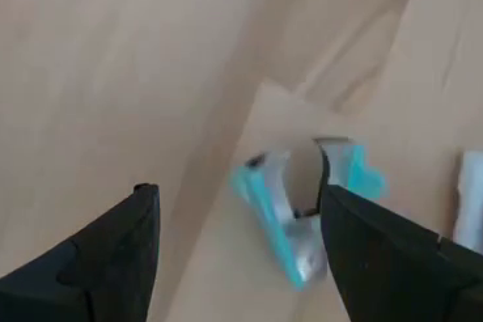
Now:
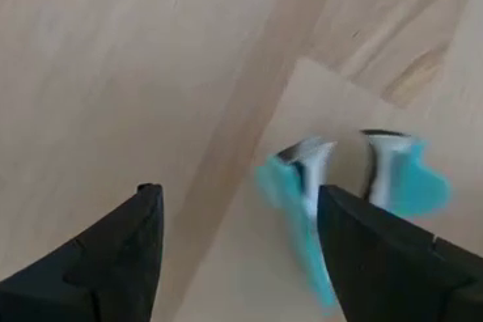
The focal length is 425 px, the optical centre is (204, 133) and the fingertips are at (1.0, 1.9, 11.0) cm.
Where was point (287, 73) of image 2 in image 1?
[252, 95]
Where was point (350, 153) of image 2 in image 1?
[307, 159]
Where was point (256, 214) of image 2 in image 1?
[235, 216]
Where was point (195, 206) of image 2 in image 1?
[182, 210]
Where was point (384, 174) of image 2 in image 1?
[334, 175]
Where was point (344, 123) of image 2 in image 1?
[302, 133]
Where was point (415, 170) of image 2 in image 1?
[359, 170]
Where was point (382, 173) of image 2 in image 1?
[333, 174]
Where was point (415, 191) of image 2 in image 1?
[361, 188]
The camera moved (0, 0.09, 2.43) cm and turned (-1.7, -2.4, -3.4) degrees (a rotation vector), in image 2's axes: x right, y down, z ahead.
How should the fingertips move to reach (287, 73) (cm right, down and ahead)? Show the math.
Same point in image 1: (252, 95)
Lens distortion: small
Without the rotation = (252, 95) rotated by (1.7, 2.4, 3.4) degrees = (273, 85)
Shift in x = 273 - 287 = -14 px
Pixels from centre = 273 - 204 = 69 px
Depth = (focal length * move right - pixels from centre * move ahead) / shift = (425 * 0 - 69 * 2.43) / (-14) = (0 - 167.67) / (-14) = -167.67 / (-14) = 12.0 cm
Right of the camera = (x - centre x) * depth / focal length = (287 - 204) * 12.0 / 425 = 2.3 cm
Down from the camera = (y - centre y) * depth / focal length = (73 - 133) * 12.0 / 425 = -1.7 cm
From the fingertips = (right, down, depth) - fingertips = (2.3, -1.7, 12.0) - (1.0, 1.9, 11.0) = (1.3, -3.6, 1.0) cm
Would closing now pinch that exact spot? no
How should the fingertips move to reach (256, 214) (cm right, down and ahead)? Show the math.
Same point in image 1: (235, 216)
Lens distortion: small, but the parallax is too slight for a reliable depth
Depth by eye ~ 11.8 cm
Right of the camera = (x - centre x) * depth / focal length = (256 - 204) * 11.8 / 425 = 1.4 cm
Down from the camera = (y - centre y) * depth / focal length = (214 - 133) * 11.8 / 425 = 2.2 cm
From the fingertips = (right, down, depth) - fingertips = (1.4, 2.2, 11.8) - (1.0, 1.9, 11.0) = (0.4, 0.3, 0.8) cm
Would closing now pinch that exact spot? maybe
